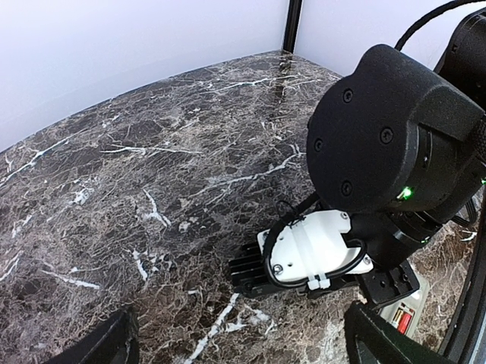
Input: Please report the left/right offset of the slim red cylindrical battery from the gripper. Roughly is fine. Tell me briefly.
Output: 0.17 meters right, more or less.
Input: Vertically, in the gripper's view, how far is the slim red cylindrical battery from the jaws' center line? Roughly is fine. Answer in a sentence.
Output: Offset is 0.13 meters down.
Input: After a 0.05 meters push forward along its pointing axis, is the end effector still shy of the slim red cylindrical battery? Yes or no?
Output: yes
